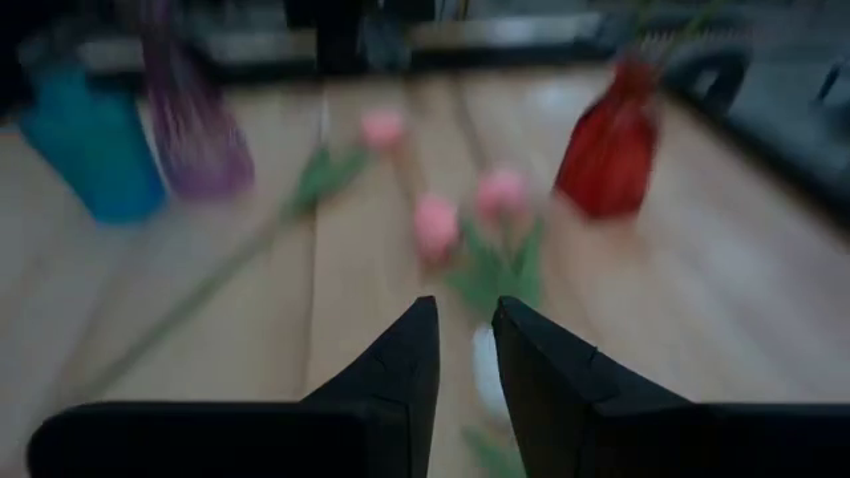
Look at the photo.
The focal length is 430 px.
**Question:** Right or left: which way to slide the gripper toward the white tulip @ x=486, y=372?
**Answer:** right

**Question:** End effector frame, image vertical: up or down toward the white tulip @ x=486, y=372?
**Answer:** down

**Question:** How much further along its pointing direction must the tool tip go to reach the level of the white tulip @ x=486, y=372?
**Answer:** 99 mm

